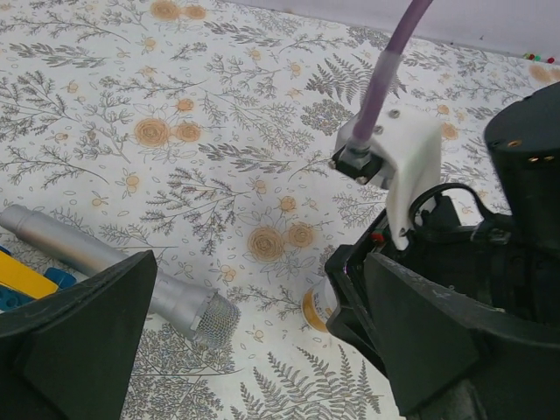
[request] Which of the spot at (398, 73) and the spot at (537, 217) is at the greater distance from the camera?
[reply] The spot at (398, 73).
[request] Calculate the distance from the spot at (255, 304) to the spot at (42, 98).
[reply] 32.9 cm.
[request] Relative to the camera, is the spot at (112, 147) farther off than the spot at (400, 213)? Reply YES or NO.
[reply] YES.
